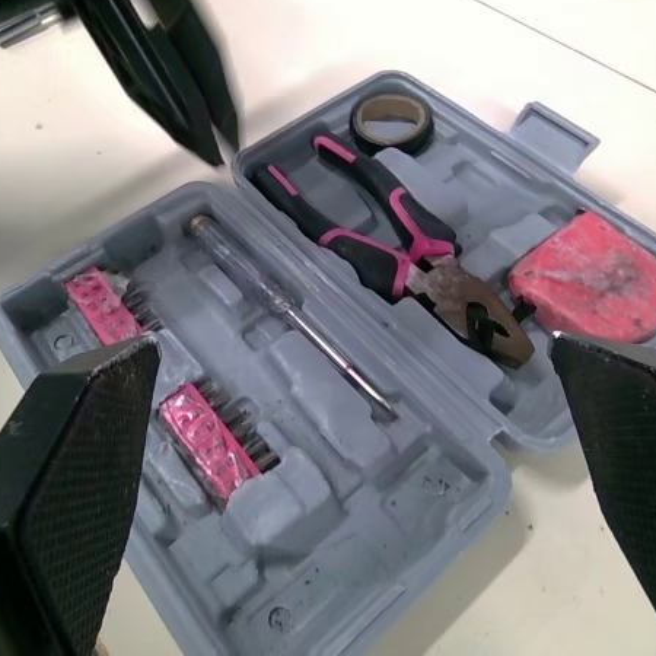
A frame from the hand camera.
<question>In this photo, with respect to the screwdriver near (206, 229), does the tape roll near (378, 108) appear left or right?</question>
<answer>right</answer>
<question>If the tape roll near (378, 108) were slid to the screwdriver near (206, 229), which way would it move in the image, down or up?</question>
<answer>down</answer>
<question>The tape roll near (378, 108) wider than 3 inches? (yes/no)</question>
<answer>no</answer>
